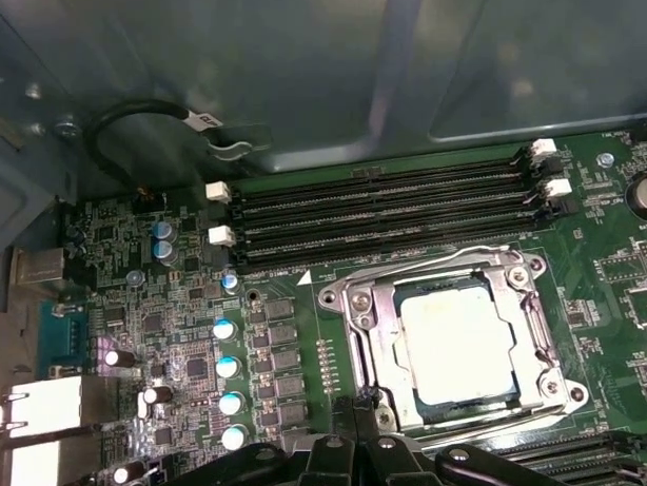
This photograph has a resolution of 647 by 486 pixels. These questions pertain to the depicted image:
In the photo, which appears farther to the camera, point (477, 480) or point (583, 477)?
point (583, 477)

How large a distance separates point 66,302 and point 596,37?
233mm

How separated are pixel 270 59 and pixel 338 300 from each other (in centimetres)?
9.8

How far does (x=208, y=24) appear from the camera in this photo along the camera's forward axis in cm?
12.2

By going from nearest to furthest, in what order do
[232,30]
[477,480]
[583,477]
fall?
[477,480] → [232,30] → [583,477]

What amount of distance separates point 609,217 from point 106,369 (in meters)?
0.237

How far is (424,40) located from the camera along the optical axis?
0.140 m

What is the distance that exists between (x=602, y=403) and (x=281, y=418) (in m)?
0.132

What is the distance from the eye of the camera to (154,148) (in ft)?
0.554

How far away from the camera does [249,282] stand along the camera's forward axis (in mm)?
184

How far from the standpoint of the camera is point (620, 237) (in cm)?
19.3

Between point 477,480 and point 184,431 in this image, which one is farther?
point 184,431

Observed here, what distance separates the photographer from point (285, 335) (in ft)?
0.556

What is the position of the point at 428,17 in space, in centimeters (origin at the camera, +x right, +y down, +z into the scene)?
(3.3, -7.1, 13.1)

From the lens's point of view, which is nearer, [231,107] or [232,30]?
[232,30]

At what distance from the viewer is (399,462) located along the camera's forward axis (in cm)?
9.7

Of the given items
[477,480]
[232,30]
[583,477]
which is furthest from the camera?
[583,477]

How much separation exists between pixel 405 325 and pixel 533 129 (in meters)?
0.117

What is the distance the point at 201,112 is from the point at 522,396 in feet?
0.548

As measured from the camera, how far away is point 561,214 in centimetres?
17.9

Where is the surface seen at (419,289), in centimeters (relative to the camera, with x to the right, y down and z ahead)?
(4.1, 2.0, 17.8)

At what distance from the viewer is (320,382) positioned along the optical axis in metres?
0.171

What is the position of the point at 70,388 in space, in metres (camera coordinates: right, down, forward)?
(-0.086, 0.050, 0.141)
